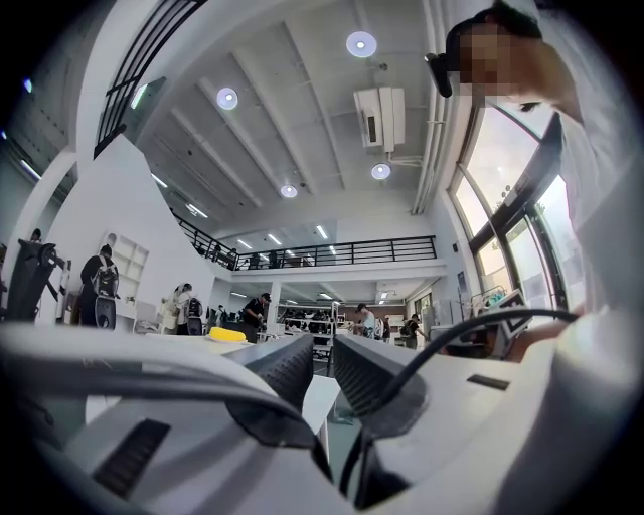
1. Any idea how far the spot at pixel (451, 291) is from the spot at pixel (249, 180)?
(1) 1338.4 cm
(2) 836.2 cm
(2)
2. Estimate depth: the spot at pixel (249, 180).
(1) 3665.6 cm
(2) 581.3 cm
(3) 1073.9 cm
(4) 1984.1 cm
(2)
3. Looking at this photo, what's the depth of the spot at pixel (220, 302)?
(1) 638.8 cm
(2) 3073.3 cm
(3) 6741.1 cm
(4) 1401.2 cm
(1)
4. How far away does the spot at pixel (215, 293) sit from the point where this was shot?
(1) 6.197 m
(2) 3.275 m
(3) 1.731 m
(1)
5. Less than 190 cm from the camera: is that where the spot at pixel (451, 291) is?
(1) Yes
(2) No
(2)
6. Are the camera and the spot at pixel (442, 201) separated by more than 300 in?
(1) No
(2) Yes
(1)
